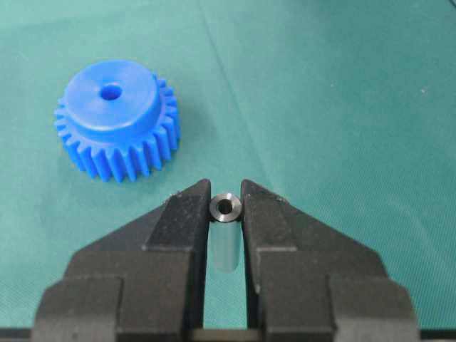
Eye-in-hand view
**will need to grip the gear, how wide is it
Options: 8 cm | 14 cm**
8 cm

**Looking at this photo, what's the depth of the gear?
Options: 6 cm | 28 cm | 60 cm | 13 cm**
28 cm

